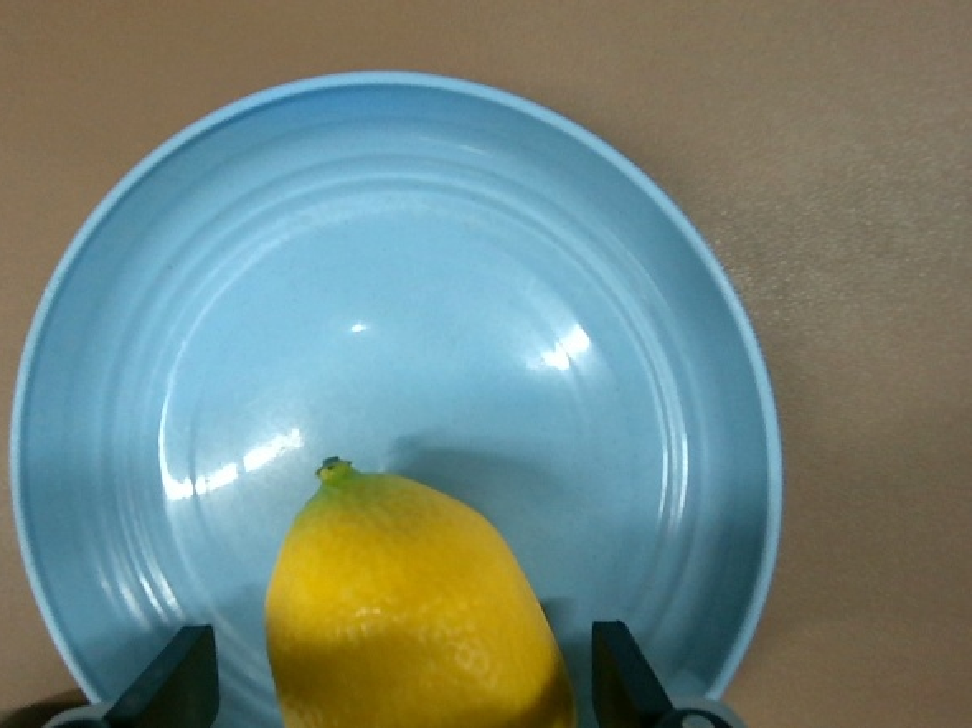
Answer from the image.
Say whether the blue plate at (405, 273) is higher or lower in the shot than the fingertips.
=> higher
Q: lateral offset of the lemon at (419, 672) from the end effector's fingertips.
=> 0.5 cm right
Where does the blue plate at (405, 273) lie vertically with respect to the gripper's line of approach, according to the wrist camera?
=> 9.2 cm up
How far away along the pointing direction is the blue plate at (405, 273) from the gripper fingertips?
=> ~2.1 cm
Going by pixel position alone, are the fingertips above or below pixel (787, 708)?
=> above
